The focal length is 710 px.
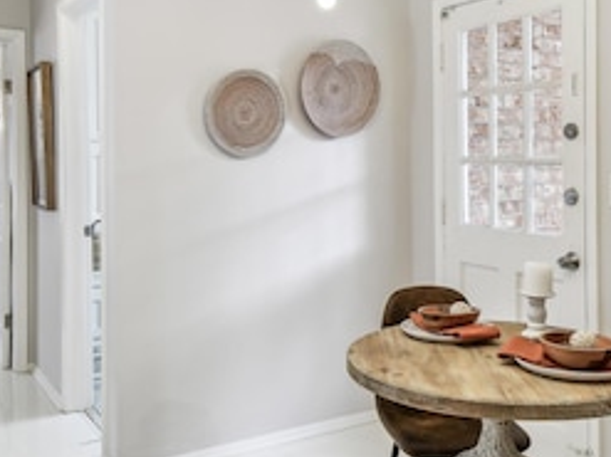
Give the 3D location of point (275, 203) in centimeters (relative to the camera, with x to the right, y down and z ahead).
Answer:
(-13, -13, 331)

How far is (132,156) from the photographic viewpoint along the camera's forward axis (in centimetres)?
295

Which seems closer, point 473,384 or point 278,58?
point 473,384

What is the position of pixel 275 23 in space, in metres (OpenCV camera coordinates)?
(-0.13, -0.97, 3.23)

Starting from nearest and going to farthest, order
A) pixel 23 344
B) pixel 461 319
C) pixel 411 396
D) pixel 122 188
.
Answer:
pixel 411 396 → pixel 461 319 → pixel 122 188 → pixel 23 344

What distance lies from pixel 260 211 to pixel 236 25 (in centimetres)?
85

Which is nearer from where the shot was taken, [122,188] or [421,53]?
[122,188]

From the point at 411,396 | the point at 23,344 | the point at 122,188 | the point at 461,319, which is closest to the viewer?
the point at 411,396

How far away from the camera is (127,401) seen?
9.94 ft

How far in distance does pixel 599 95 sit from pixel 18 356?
3748 mm

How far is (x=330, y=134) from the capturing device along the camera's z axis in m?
3.39

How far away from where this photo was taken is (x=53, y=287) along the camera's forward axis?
160 inches

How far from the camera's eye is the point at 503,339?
6.64ft

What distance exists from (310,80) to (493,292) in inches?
50.9

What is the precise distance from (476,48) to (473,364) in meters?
1.92

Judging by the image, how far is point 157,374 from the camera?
308 centimetres

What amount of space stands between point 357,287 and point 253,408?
0.76 meters

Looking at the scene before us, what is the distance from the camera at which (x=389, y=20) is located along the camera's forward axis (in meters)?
3.55

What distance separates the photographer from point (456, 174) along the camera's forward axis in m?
3.38

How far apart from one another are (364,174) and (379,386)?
2.05 m

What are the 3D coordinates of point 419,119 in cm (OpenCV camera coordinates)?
(60, -57, 361)

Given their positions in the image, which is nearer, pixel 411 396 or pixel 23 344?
pixel 411 396

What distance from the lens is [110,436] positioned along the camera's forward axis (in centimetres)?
310
